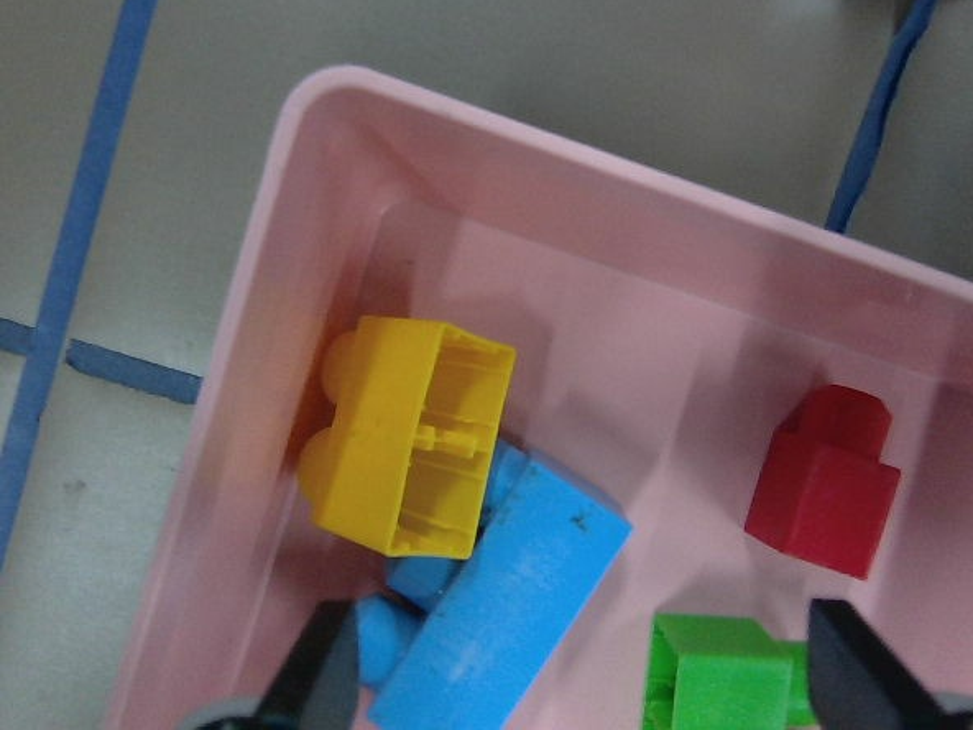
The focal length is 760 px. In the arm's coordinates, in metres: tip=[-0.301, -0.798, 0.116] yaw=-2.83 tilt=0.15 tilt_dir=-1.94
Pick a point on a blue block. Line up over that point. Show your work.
Blue block: at (546, 549)
Spot straight below the gripper: (550, 525)
Error right in the image ~ -0.001 m
Error up in the image ~ -0.007 m
Image right, in the arm's axes = (cos(yaw), sin(yaw)) = (cos(-2.83), sin(-2.83)) = (-0.952, -0.307)
Image up, in the arm's axes = (-sin(yaw), cos(yaw)) = (0.307, -0.952)
Move = error right * image right + error up * image up = -0.001 * (-0.952, -0.307) + (-0.007) * (0.307, -0.952) = (-0.001, 0.007) m
New position = tip + move = (-0.301, -0.798) + (-0.001, 0.007) = (-0.302, -0.791) m
Distance to move = sqrt((-0.001)**2 + 0.007**2) = 0.007 m
Lined up before moving (within 0.02 m)? 0.007 < 0.02, so yes
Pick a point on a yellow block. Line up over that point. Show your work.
Yellow block: at (391, 479)
Spot straight below the gripper: (550, 525)
Error right in the image ~ -0.046 m
Error up in the image ~ 0.021 m
Image right, in the arm's axes = (cos(yaw), sin(yaw)) = (cos(-2.83), sin(-2.83)) = (-0.952, -0.307)
Image up, in the arm's axes = (-sin(yaw), cos(yaw)) = (0.307, -0.952)
Move = error right * image right + error up * image up = -0.046 * (-0.952, -0.307) + 0.021 * (0.307, -0.952) = (0.050, -0.006) m
New position = tip + move = (-0.301, -0.798) + (0.050, -0.006) = (-0.251, -0.804) m
Distance to move = sqrt(0.050**2 + (-0.006)**2) = 0.050 m
Lined up before moving (within 0.02 m)? 0.050 >= 0.02, so no
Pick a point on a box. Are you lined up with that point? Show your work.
Box: at (669, 311)
Spot straight below the gripper: (550, 525)
Error right in the image ~ 0.047 m
Error up in the image ~ 0.067 m
Image right, in the arm's axes = (cos(yaw), sin(yaw)) = (cos(-2.83), sin(-2.83)) = (-0.952, -0.307)
Image up, in the arm's axes = (-sin(yaw), cos(yaw)) = (0.307, -0.952)
Move = error right * image right + error up * image up = 0.047 * (-0.952, -0.307) + 0.067 * (0.307, -0.952) = (-0.024, -0.078) m
New position = tip + move = (-0.301, -0.798) + (-0.024, -0.078) = (-0.325, -0.876) m
Distance to move = sqrt((-0.024)**2 + (-0.078)**2) = 0.082 m
Lined up (within 0.02 m)? 0.082 >= 0.02, so no
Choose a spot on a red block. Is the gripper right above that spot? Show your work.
Red block: at (824, 495)
Spot straight below the gripper: (550, 525)
Error right in the image ~ 0.089 m
Error up in the image ~ 0.005 m
Image right, in the arm's axes = (cos(yaw), sin(yaw)) = (cos(-2.83), sin(-2.83)) = (-0.952, -0.307)
Image up, in the arm's axes = (-sin(yaw), cos(yaw)) = (0.307, -0.952)
Move = error right * image right + error up * image up = 0.089 * (-0.952, -0.307) + 0.005 * (0.307, -0.952) = (-0.083, -0.032) m
New position = tip + move = (-0.301, -0.798) + (-0.083, -0.032) = (-0.384, -0.830) m
Distance to move = sqrt((-0.083)**2 + (-0.032)**2) = 0.089 m
Lined up (within 0.02 m)? 0.089 >= 0.02, so no
